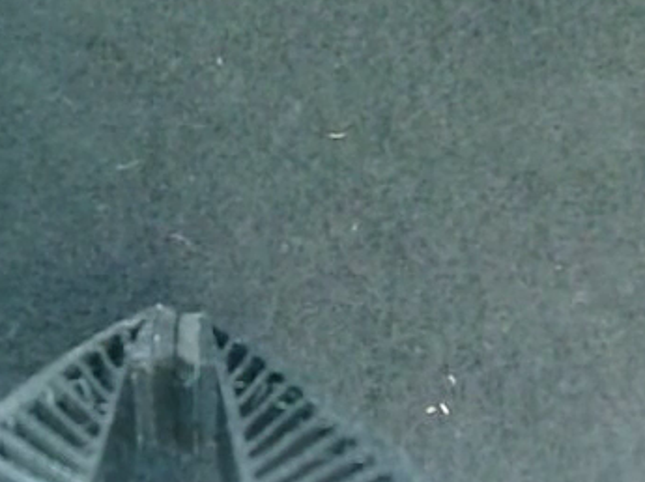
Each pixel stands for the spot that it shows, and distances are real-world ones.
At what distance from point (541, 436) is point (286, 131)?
0.216ft

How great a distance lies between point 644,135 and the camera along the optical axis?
0.488 ft

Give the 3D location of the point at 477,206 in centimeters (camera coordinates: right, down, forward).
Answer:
(2.6, -0.6, 14.7)

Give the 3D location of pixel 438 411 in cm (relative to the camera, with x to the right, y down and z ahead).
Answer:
(1.9, 2.8, 14.3)

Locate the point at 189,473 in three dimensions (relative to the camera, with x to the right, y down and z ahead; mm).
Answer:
(-21, 37, 133)

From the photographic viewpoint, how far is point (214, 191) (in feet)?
0.48

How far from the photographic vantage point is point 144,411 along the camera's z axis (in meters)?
0.12

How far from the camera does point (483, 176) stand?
0.15 meters

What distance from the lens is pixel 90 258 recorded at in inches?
5.67

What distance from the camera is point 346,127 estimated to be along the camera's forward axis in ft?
0.48

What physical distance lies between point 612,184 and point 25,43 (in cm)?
10.5

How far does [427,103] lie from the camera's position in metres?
0.15

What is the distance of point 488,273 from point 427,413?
26mm

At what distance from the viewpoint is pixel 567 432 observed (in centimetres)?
14.3

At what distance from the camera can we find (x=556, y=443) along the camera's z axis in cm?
14.3

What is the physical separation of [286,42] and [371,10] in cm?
1.6

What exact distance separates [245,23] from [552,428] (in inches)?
3.39
